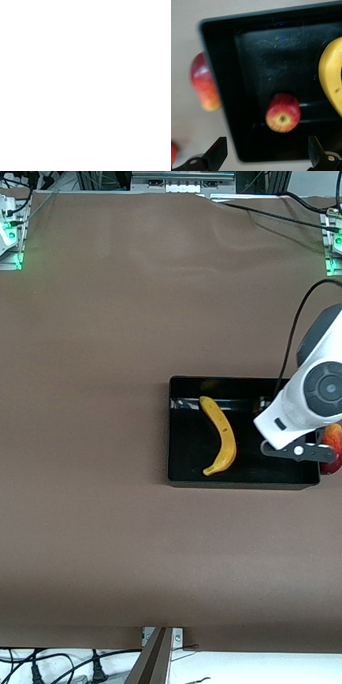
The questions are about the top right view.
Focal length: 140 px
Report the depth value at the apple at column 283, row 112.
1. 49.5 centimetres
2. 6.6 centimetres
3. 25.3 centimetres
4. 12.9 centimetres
3
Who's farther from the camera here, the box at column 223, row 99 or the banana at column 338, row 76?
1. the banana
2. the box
1
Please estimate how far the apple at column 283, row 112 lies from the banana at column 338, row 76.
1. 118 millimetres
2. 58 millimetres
1
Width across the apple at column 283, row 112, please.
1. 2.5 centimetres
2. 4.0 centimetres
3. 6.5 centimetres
3
